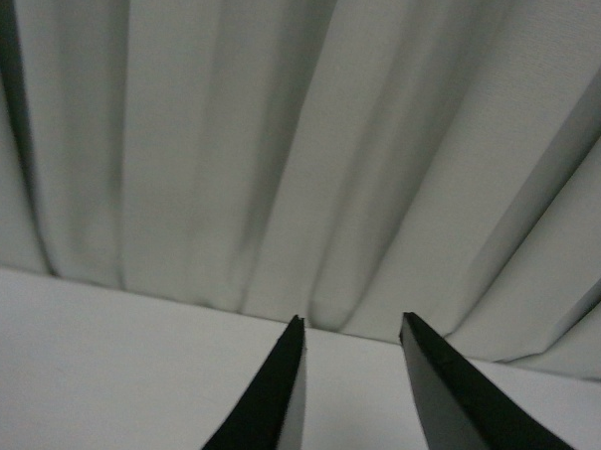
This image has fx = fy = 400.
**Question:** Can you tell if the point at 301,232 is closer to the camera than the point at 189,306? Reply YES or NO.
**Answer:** YES

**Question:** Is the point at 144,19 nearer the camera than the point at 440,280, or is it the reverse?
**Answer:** The point at 144,19 is nearer.

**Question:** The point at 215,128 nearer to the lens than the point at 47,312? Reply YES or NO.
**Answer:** YES

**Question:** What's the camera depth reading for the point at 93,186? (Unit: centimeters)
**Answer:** The point at 93,186 sits about 38.9 cm away.

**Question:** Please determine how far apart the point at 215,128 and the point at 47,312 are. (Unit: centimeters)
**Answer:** About 27.7 cm, straight-line.

